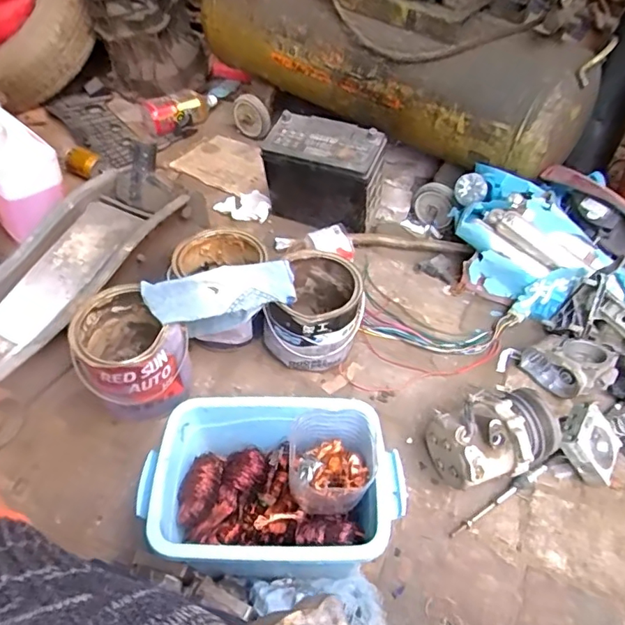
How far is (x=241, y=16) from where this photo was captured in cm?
124.9

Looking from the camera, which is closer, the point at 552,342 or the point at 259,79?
the point at 552,342

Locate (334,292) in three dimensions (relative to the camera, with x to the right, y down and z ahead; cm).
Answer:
(3.9, -3.6, 92.1)

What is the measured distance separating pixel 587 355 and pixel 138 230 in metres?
0.796

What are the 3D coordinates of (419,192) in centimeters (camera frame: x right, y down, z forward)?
(23.6, -26.5, 113.1)

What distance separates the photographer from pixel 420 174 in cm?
129.0

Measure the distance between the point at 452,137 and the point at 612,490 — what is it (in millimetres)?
671

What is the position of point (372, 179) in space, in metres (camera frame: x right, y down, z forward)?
(0.115, -0.256, 0.990)

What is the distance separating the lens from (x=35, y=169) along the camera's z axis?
0.997 meters

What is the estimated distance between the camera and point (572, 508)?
2.325ft

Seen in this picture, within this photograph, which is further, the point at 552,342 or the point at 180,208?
the point at 180,208

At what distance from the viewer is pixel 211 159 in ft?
4.507

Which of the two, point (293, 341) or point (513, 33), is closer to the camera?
point (293, 341)

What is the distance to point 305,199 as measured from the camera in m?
1.096

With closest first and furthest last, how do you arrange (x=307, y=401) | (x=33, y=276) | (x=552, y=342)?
1. (x=307, y=401)
2. (x=552, y=342)
3. (x=33, y=276)

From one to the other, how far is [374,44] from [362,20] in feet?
0.213

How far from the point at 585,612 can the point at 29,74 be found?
1749mm

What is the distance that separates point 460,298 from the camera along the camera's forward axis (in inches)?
38.67

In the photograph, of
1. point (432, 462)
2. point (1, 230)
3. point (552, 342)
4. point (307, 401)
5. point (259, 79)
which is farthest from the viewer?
point (259, 79)

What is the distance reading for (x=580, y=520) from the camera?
0.695 meters

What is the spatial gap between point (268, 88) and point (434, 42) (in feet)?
1.798

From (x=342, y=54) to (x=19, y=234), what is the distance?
2.606 ft

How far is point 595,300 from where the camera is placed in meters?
0.815
